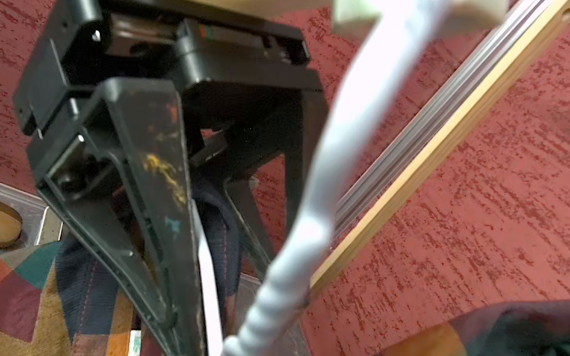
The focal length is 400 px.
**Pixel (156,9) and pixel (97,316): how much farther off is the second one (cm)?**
3.7cm, approximately.

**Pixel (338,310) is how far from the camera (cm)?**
About 78.3cm.

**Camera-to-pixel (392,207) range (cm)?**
Roughly 51.0cm.

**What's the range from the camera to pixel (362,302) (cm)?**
75.3cm.

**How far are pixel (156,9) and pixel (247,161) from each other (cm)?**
About 7.3cm.

